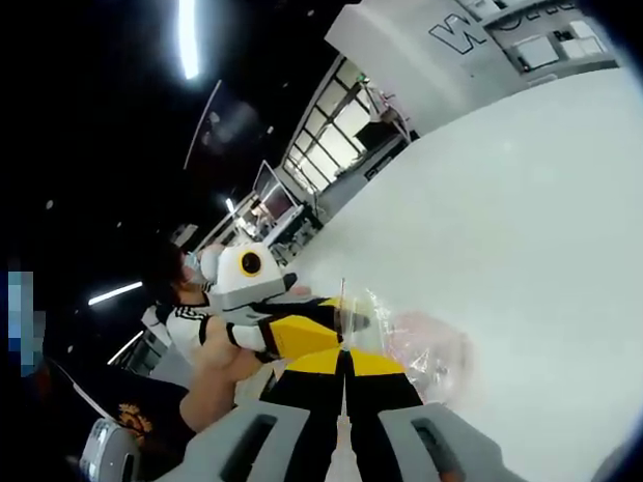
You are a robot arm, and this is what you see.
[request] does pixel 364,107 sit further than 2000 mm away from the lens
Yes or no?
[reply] yes
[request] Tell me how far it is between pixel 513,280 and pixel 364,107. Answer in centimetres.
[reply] Close to 412.7 cm.
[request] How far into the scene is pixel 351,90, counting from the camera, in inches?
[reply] The camera is 128.9 in from pixel 351,90.
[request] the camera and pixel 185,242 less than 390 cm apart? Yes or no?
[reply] no
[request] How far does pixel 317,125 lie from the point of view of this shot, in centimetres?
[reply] The camera is 458.3 cm from pixel 317,125.
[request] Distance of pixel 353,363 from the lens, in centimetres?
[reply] Roughly 8.9 cm.
